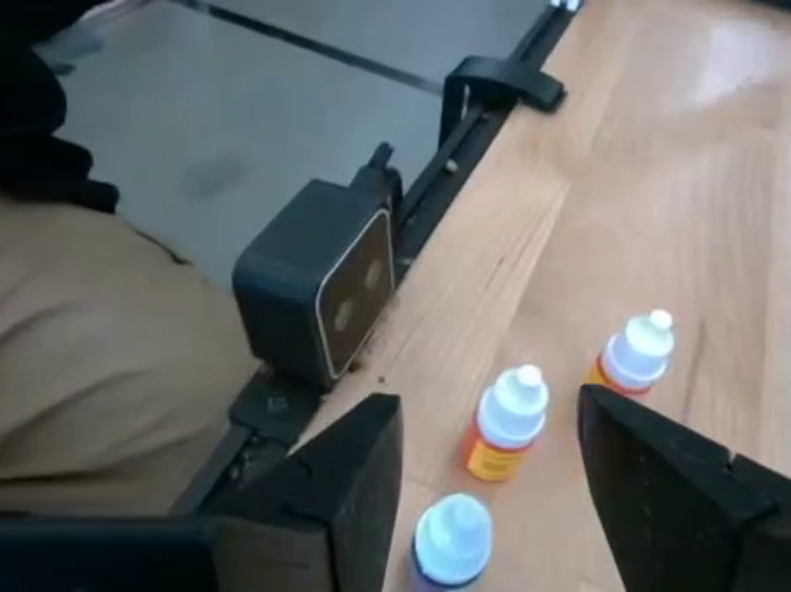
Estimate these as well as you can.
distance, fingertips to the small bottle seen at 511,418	3.4 cm
